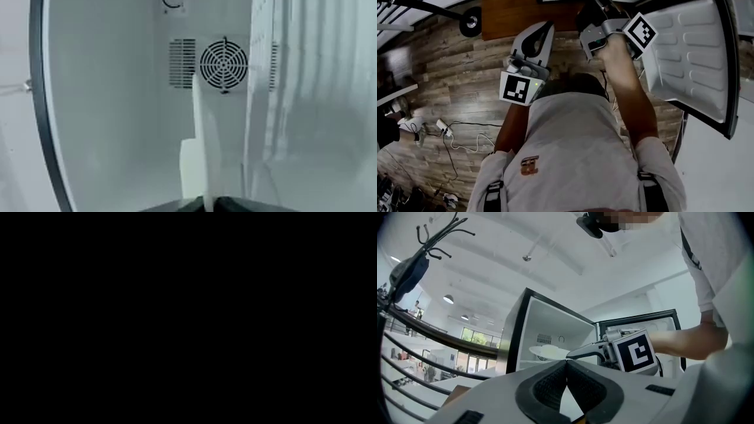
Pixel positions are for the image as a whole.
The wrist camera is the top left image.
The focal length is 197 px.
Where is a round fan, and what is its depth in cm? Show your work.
Position in the image: (221, 64)
Opposite edges: (207, 81), (240, 47)
Span in the image = √((240 − 207)² + (81 − 47)²) = 47 px
Physical span ≈ 8.7 cm
Depth = focal length × physical span ÷ span in the image = 197 × 8.7 ÷ 47 = 36.5 cm
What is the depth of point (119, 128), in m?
0.277
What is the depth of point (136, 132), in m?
0.320
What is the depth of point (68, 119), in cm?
18.8
